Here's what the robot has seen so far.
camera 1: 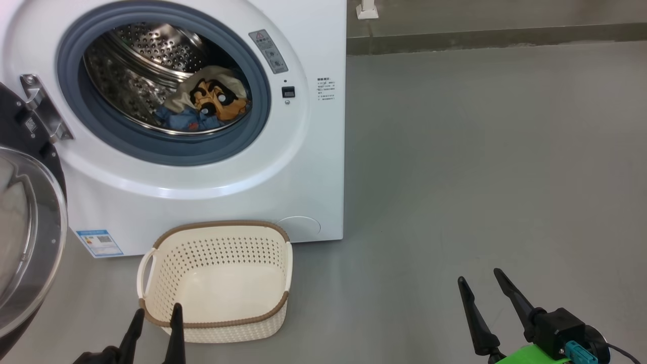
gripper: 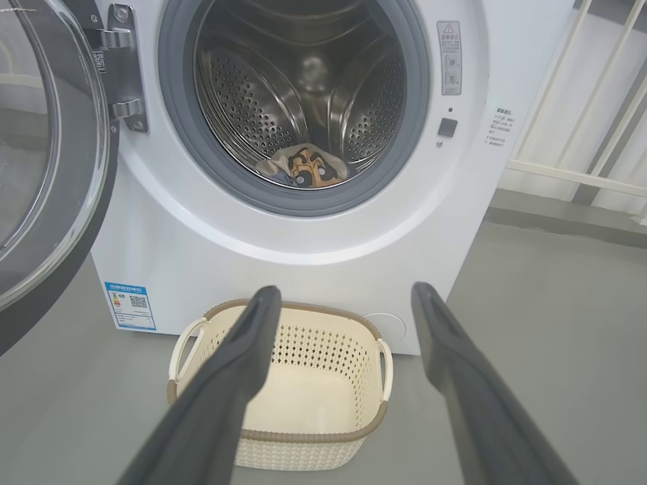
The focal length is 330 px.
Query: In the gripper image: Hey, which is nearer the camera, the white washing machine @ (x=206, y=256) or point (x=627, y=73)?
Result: the white washing machine @ (x=206, y=256)
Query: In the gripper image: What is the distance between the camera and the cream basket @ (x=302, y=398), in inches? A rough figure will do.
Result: about 22 inches
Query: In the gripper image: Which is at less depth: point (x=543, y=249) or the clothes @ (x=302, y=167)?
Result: the clothes @ (x=302, y=167)
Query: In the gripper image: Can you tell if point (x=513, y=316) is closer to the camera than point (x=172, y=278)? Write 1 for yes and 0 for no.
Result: 0
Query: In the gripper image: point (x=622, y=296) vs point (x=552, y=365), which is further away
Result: point (x=622, y=296)
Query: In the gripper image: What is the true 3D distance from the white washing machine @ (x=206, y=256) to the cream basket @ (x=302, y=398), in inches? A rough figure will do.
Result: about 11 inches
